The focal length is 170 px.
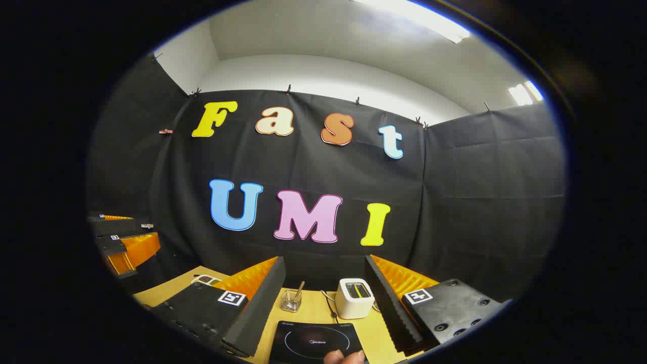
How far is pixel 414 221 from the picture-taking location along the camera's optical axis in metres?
1.059

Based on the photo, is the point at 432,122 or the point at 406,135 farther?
the point at 432,122

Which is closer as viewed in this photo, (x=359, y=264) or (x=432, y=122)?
(x=359, y=264)

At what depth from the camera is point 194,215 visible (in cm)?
76.5

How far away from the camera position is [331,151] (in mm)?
1063

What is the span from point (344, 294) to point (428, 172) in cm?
117.9

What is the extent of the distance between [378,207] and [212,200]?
1.071m

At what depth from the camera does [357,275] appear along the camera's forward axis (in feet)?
3.036

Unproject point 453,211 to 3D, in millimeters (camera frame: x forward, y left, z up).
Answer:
(835, -884, -198)

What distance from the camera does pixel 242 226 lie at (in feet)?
2.845

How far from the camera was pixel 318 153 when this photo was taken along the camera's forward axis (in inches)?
41.08

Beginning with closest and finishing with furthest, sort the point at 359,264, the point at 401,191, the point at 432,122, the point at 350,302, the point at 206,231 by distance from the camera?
the point at 350,302 < the point at 206,231 < the point at 359,264 < the point at 401,191 < the point at 432,122

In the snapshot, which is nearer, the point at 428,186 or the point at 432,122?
the point at 428,186

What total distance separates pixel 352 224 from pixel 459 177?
0.871 metres

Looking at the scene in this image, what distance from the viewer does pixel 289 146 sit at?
3.301 feet

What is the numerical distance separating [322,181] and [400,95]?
190.8 centimetres

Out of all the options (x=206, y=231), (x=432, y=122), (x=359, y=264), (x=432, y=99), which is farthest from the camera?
(x=432, y=99)

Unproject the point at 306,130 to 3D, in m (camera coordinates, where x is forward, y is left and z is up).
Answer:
(1.052, 0.123, 0.430)

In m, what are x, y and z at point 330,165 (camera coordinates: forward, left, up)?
(1.041, -0.041, 0.150)

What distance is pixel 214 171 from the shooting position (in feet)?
2.791

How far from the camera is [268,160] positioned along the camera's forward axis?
37.84 inches

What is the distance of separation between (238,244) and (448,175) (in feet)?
5.105

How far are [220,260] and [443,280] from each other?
1479mm
